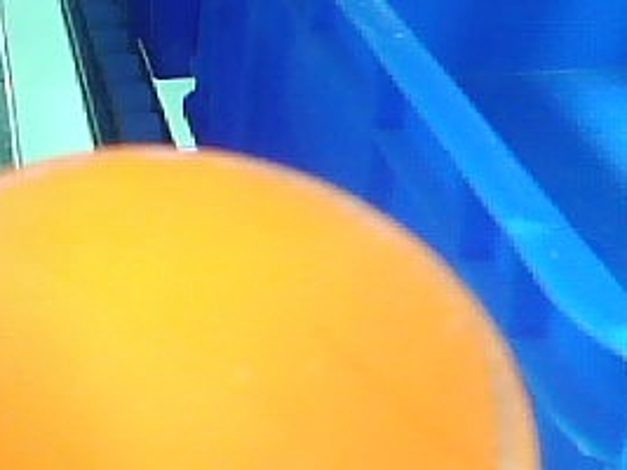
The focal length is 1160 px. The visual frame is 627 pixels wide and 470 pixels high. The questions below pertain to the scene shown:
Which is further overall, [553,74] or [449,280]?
[553,74]

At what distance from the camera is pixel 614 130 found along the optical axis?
0.62 meters

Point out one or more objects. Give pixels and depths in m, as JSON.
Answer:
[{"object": "orange smooth cylinder", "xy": [160, 410], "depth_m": 0.075}]

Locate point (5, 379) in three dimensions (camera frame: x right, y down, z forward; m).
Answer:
(-0.020, 0.010, 0.075)

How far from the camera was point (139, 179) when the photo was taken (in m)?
0.09

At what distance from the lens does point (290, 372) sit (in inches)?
3.13

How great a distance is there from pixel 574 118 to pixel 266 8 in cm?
24.5

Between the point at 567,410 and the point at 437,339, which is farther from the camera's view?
the point at 567,410

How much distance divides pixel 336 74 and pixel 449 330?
11.01 inches

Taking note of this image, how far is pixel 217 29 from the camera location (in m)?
0.52

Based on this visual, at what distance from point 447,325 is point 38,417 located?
0.03m

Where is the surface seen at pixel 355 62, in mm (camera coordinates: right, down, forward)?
(12, -50, 338)

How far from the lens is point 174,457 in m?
0.07

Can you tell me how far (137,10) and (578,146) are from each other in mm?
241

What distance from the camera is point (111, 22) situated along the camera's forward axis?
2.240 feet

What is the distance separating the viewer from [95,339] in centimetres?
7.8

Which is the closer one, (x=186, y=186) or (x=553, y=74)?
(x=186, y=186)

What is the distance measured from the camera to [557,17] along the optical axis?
651 mm
